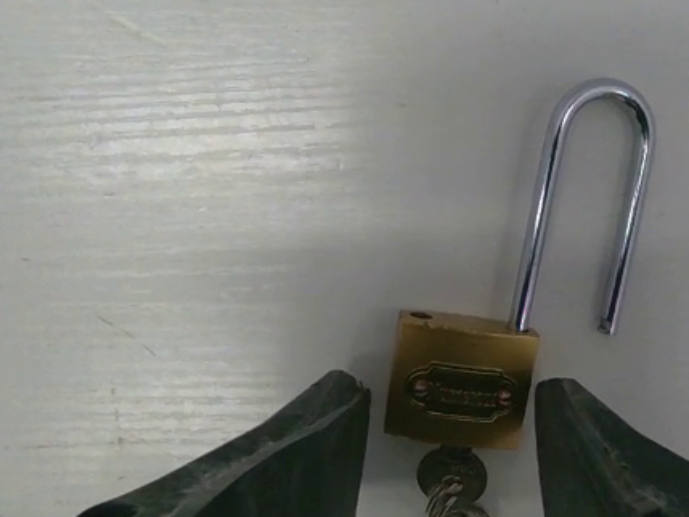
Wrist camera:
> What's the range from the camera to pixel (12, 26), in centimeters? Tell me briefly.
Relative to the camera, pixel (12, 26) sits at a depth of 14.8 cm.
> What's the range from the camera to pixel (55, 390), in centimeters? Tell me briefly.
Relative to the camera, pixel (55, 390) sits at a depth of 16.0 cm.
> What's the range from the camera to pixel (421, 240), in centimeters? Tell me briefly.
Relative to the camera, pixel (421, 240) sits at a depth of 14.8 cm.
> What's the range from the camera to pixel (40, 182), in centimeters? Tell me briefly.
Relative to the camera, pixel (40, 182) sits at a depth of 15.3 cm.
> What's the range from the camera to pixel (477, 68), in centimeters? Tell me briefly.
Relative to the camera, pixel (477, 68) sits at a depth of 14.1 cm.
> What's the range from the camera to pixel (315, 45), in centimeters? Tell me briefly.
Relative to the camera, pixel (315, 45) sits at a depth of 14.3 cm.
